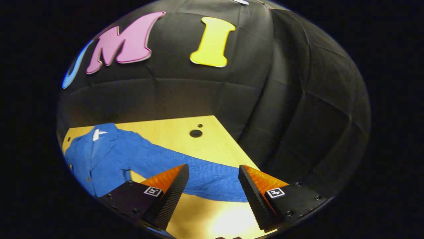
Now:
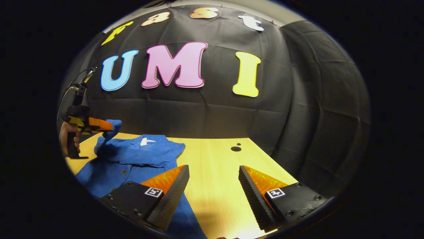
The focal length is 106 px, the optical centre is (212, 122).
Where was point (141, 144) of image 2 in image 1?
[93, 139]
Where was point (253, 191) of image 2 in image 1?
on the gripper
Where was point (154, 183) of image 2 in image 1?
on the gripper
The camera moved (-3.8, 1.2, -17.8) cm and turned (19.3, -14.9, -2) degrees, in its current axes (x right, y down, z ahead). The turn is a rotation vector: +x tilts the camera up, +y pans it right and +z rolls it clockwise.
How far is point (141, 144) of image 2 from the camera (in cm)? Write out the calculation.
Match in image 1: (93, 139)
Lens distortion: too large to triangulate
Depth ≈ 44.3 cm
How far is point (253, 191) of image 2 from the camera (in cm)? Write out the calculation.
Match in image 1: it moves with the camera, so can't triangulate
Depth ≈ 7.4 cm
